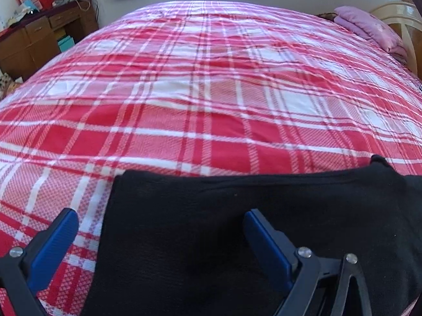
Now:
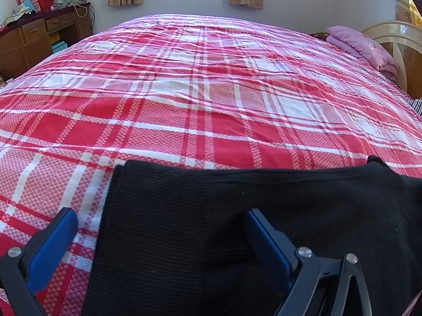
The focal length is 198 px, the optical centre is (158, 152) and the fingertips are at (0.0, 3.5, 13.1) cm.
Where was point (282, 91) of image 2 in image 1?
[286, 85]
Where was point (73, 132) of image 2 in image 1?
[78, 143]
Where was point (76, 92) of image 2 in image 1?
[80, 100]
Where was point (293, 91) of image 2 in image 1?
[297, 84]
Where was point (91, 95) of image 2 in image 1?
[94, 102]
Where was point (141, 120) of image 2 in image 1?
[142, 125]
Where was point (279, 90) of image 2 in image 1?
[283, 83]
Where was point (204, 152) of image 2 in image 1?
[201, 156]
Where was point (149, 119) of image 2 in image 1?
[149, 124]
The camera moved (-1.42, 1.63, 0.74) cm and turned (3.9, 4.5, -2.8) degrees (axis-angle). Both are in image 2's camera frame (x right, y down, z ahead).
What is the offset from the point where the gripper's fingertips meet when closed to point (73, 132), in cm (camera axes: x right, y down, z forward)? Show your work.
In image 1: (78, 143)
Lens distortion: small
With the camera's turn undone = (78, 143) rotated by (-3.9, -4.5, 2.8) degrees = (60, 152)
Parallax in y = 152 - 132 = 20 px
Pixels from centre = 152 - 152 = 0 px
Depth = (focal length · move down - pixels from centre · move ahead) / parallax = (198 · 1.63 - 0 · 0.74) / 20 = (322.74 - 0) / 20 = 322.74 / 20 = 16.1 cm
Right of the camera ≈ -7.4 cm
Down from the camera ≈ -1.8 cm
From the fingertips = (right, down, depth) - fingertips = (-7.4, -1.8, 16.1) - (0.0, 3.5, 13.1) = (-7.4, -5.3, 3.0) cm
Between the fingers? no
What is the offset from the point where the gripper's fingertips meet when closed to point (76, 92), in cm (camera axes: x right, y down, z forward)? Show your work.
In image 1: (80, 100)
Lens distortion: too large to triangulate
Depth ≈ 21.4 cm
Right of the camera ≈ -9.8 cm
Down from the camera ≈ -7.2 cm
From the fingertips = (right, down, depth) - fingertips = (-9.8, -7.2, 21.4) - (0.0, 3.5, 13.1) = (-9.8, -10.7, 8.3) cm
Between the fingers? no
